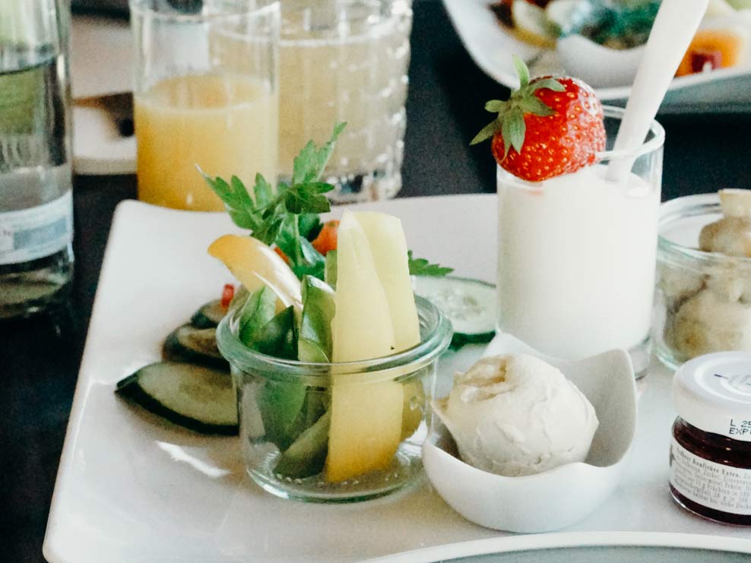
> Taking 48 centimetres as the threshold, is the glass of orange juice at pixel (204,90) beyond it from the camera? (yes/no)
Yes.
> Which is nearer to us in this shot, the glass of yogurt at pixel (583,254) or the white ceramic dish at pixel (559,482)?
It looks like the white ceramic dish is nearer.
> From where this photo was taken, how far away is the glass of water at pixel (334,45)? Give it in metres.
The glass of water at pixel (334,45) sits about 0.746 metres away.
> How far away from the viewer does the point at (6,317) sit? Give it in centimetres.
64.3 centimetres or so.
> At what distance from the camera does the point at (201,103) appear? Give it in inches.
28.5 inches from the camera.
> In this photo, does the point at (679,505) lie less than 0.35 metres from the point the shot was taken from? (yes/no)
No.
